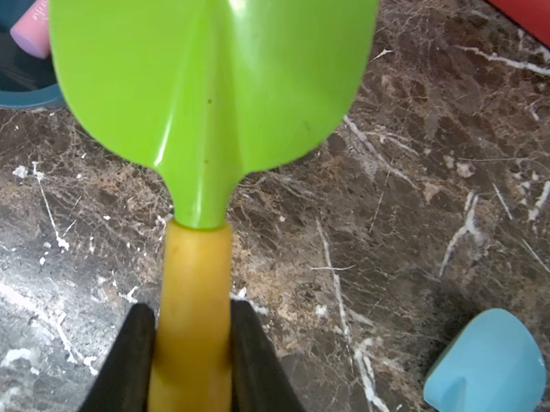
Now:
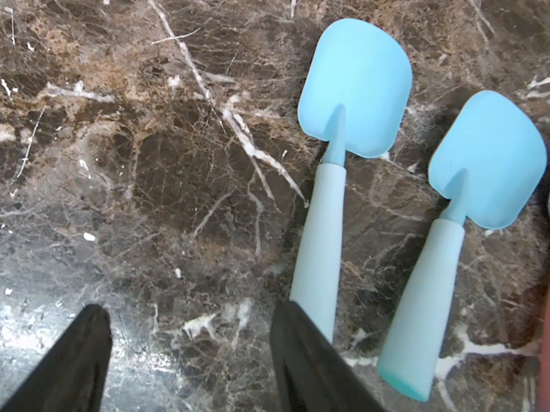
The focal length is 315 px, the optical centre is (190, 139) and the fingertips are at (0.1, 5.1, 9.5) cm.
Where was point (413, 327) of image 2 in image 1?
out of view
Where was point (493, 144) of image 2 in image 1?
out of view
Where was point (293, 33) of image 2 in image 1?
[436, 292]
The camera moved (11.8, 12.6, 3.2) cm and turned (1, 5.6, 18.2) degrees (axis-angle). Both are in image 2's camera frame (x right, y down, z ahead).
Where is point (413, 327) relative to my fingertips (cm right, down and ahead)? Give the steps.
In image 1: out of view, so can't triangulate
Depth ≈ 18.1 cm
Right of the camera ≈ 12.8 cm
Down from the camera ≈ 10.1 cm
From the fingertips = (right, down, depth) - fingertips = (12.8, 10.1, 18.1) - (0.1, 5.1, 9.5) = (12.7, 5.0, 8.6) cm
Between the fingers? no
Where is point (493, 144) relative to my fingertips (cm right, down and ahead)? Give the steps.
In image 1: out of view, so can't triangulate
Depth ≈ 21.7 cm
Right of the camera = (x - centre x) · depth / focal length = (493 - 190) · 21.7 / 315 = 20.9 cm
Down from the camera = (y - centre y) · depth / focal length = (144 - 139) · 21.7 / 315 = 0.3 cm
From the fingertips = (right, down, depth) - fingertips = (20.9, 0.3, 21.7) - (0.1, 5.1, 9.5) = (20.8, -4.8, 12.2) cm
Between the fingers? no
